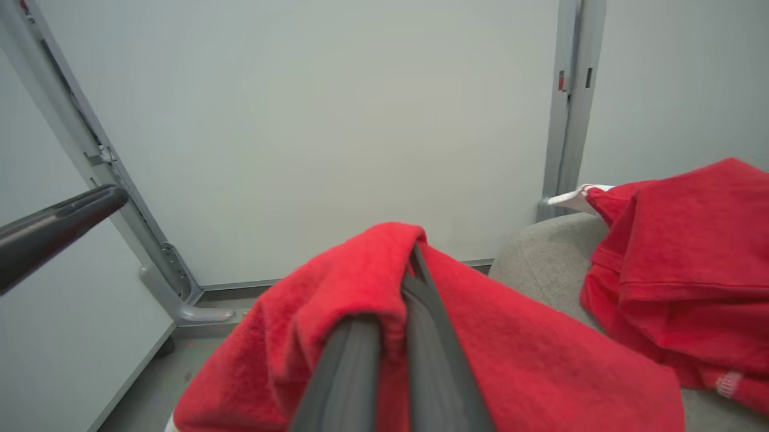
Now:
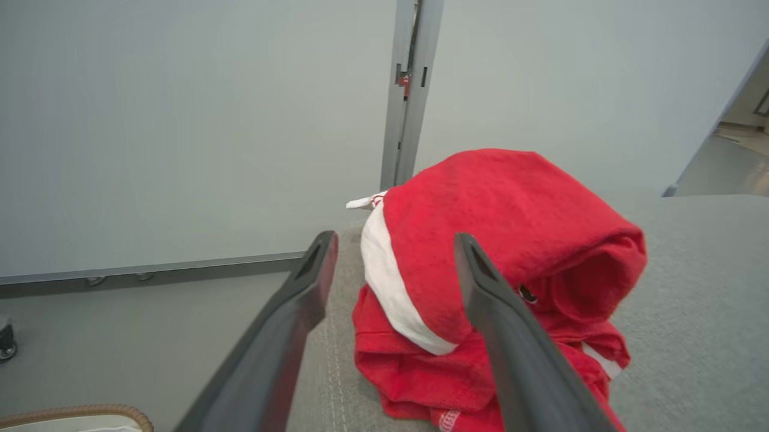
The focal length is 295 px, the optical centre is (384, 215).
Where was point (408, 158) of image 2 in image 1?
[573, 158]
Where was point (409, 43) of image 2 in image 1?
[571, 48]
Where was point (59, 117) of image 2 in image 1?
[292, 160]
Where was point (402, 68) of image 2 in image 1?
[565, 74]
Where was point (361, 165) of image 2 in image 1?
[523, 173]
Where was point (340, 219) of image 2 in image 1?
[501, 228]
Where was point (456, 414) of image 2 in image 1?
[738, 376]
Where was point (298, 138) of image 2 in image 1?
[464, 154]
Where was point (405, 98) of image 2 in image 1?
[568, 101]
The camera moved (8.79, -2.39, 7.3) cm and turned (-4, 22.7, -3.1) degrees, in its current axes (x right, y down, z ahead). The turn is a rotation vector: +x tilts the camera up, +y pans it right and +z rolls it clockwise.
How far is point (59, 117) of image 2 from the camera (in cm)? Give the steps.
In image 1: (292, 160)
Lens distortion: too large to triangulate
Depth by eye ≈ 44.0 cm
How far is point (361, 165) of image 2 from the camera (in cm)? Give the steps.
In image 1: (523, 173)
Lens distortion: small
With the camera's turn undone = (523, 173) rotated by (4, -22.7, 3.1) degrees = (400, 161)
Parallax in x = 400 - 361 = 39 px
Pixels from centre = 400 - 384 = 16 px
Depth = (focal length * move right - pixels from centre * move ahead) / parallax = (295 * 8.79 - 16 * 7.3) / 39 = (2593.05 - 116.8) / 39 = 2476.25 / 39 = 63.5 cm
